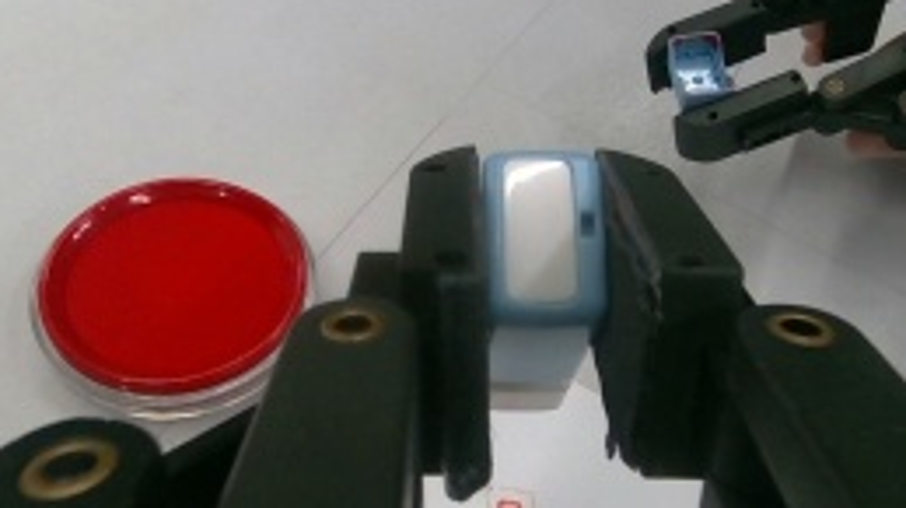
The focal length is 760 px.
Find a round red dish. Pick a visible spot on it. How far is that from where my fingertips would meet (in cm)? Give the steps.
Where the fingertips would meet: at (516, 254), depth ≈ 10.8 cm
Round red dish: at (169, 296), depth ≈ 22.2 cm
Ahead = object depth − fingertip depth = 22.2 − 10.8 = 11.4 cm
Right of the fingertips ≈ -9.6 cm
Down from the fingertips ≈ 0.7 cm
Straight-line distance = √(ahead² + right² + down²) = √(11.4² + (-9.6)² + 0.7²) = 14.9 cm
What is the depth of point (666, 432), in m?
0.092
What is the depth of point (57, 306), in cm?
21.2
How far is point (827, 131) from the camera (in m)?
0.240
